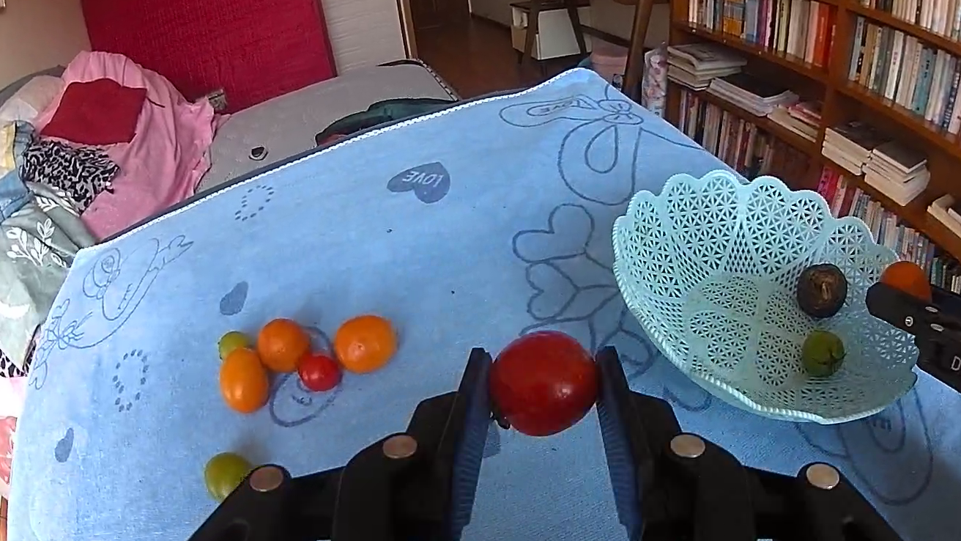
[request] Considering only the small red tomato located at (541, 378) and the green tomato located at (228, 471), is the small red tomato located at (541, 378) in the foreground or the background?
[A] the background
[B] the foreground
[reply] B
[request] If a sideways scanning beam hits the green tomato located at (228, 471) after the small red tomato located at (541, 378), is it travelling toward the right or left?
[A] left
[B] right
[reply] A
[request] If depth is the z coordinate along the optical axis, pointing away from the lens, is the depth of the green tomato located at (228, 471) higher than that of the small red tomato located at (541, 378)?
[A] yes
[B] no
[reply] A
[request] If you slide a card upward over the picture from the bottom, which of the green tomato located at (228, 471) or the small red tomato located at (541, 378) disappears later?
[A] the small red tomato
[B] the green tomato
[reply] A
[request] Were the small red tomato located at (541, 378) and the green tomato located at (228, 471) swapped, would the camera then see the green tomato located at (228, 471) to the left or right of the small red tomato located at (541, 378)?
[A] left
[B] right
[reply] B
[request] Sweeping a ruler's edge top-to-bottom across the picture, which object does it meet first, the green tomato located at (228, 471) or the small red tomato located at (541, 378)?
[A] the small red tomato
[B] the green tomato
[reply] A
